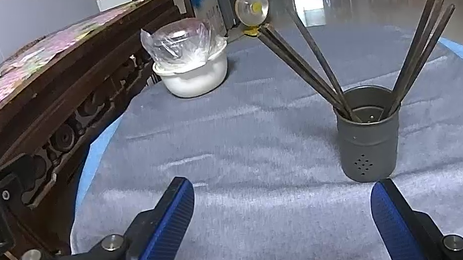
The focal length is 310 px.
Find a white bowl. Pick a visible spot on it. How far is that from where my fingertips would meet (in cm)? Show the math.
Where the fingertips would meet: at (280, 183), depth ≈ 12.9 cm
White bowl: at (198, 82), depth ≈ 65.3 cm
Forward = object depth - fingertip depth = 65.3 - 12.9 = 52.4 cm
Right of the fingertips ≈ -17.6 cm
Down from the fingertips ≈ -7.4 cm
Straight-line distance = √(forward² + right² + down²) = √(52.4² + (-17.6)² + (-7.4)²) = 55.8 cm
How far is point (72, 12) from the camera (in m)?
1.60
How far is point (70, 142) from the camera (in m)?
0.55
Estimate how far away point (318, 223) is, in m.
0.34
